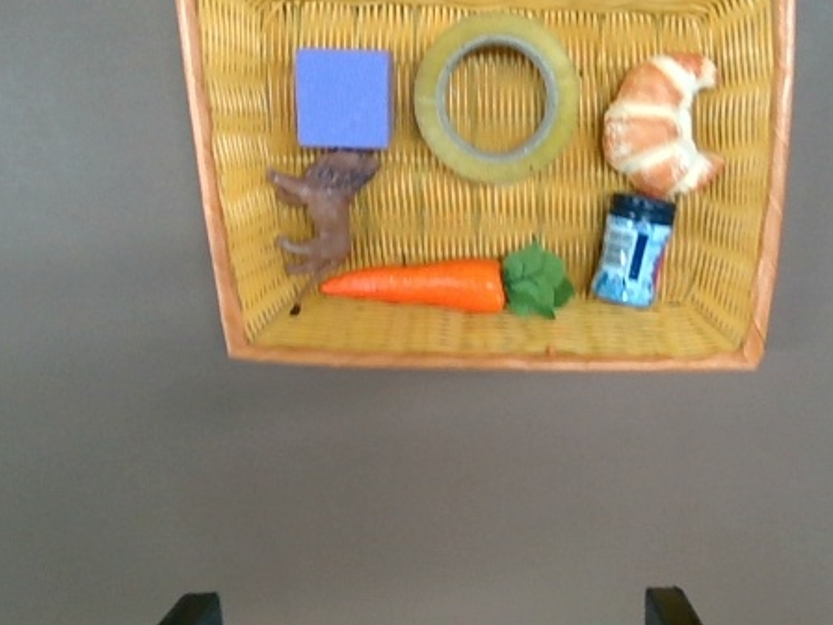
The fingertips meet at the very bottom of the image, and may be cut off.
Query: Left or right of the claw is the tape at (486, 30)?
Result: Right
Query: gripper pushed 0.2 meters where it points... still short of the tape at (486, 30)? Yes or no?
Result: Yes
Query: Self-check: in my camera frame, up or down to aim at the tape at (486, 30)?
Result: Up
